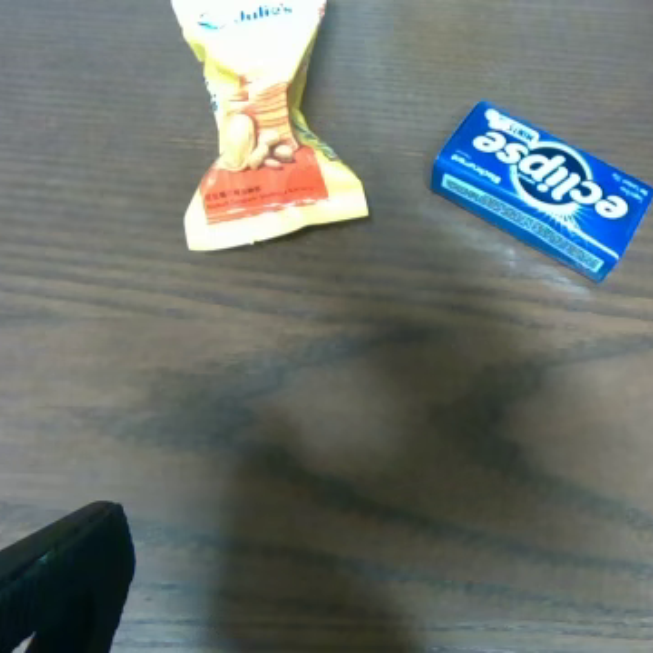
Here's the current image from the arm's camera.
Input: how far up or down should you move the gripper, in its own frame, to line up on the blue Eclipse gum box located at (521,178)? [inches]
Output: up by 1.0 inches
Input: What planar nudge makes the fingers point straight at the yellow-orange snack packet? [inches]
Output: left by 1.7 inches; up by 1.0 inches
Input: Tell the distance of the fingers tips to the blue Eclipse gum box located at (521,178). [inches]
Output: 6.1 inches
